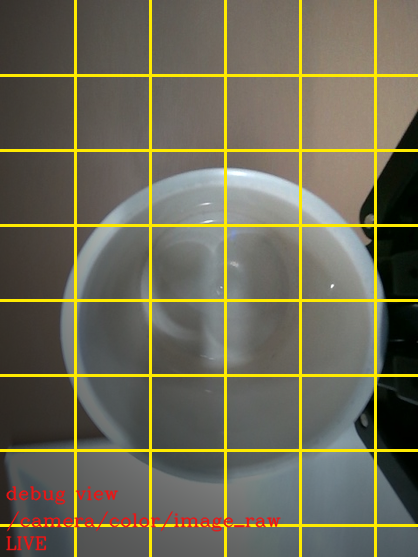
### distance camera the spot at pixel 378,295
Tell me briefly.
Roughly 0.089 meters.

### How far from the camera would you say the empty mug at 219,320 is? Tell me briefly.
The depth is 0.183 meters.

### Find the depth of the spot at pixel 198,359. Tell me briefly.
It's roughly 0.173 meters from the lens.

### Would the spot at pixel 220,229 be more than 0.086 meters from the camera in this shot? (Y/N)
Y

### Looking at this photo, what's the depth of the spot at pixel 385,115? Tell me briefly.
Around 0.255 meters.

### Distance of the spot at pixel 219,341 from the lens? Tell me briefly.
Roughly 0.182 meters from the viewpoint.

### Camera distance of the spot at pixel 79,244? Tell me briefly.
About 0.232 meters.

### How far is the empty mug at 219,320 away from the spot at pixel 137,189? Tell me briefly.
~0.114 meters

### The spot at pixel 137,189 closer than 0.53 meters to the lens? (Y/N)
Y

